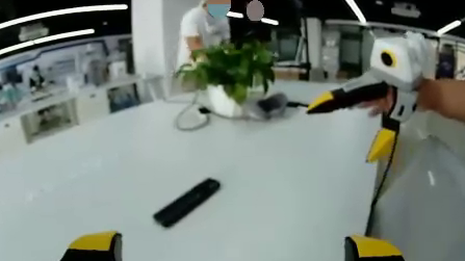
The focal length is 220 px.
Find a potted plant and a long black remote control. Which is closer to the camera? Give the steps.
Potted plant: pixel (228, 71), depth ≈ 74.1 cm
Long black remote control: pixel (202, 191), depth ≈ 39.5 cm
Comparison: 39.5 < 74.1
Closer to the camera: long black remote control
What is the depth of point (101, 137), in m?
0.725
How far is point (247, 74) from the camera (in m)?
0.743
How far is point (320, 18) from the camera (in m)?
4.063
